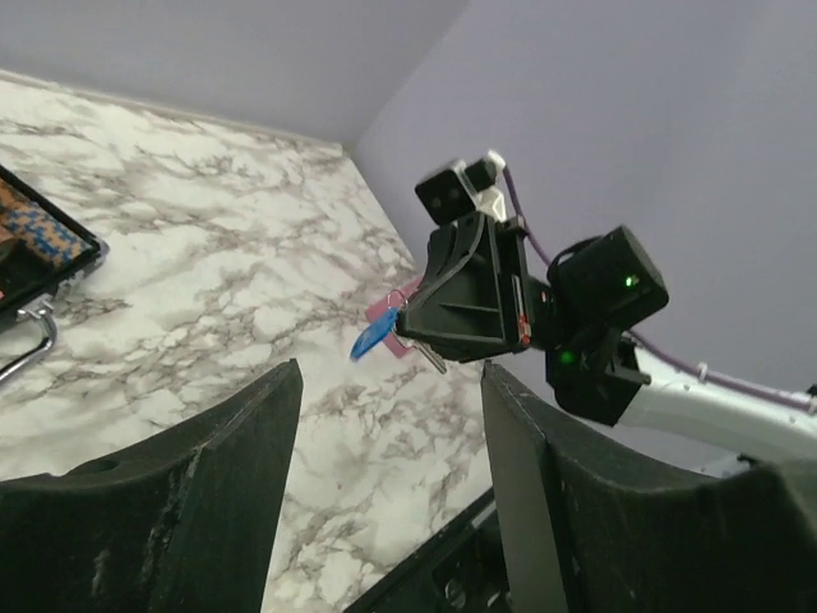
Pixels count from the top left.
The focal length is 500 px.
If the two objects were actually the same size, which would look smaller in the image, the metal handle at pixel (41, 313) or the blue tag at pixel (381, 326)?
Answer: the metal handle
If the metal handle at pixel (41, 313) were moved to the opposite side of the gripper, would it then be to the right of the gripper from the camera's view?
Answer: yes
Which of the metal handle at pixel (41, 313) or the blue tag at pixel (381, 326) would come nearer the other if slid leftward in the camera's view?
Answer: the blue tag
